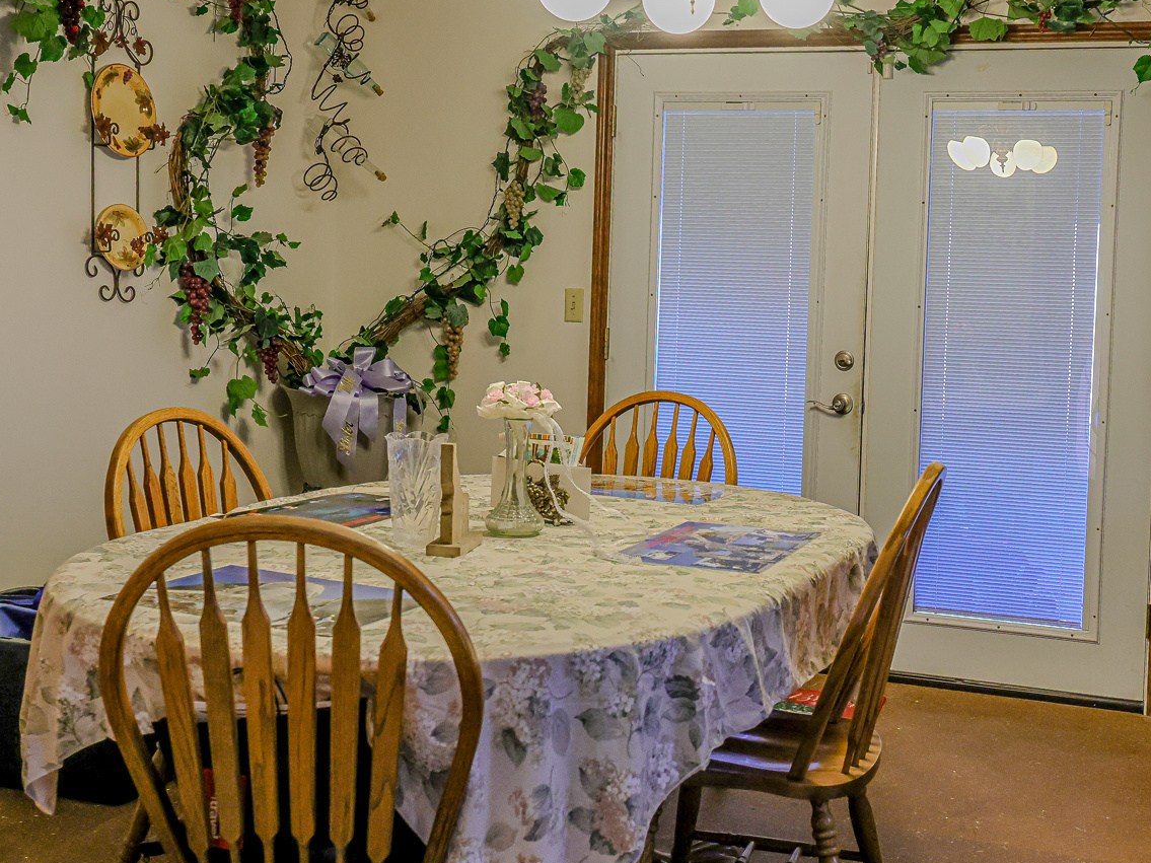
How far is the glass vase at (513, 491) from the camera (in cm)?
252.5
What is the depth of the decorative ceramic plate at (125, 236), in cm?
372.5
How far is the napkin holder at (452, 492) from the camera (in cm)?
234.4
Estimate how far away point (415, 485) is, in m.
2.400
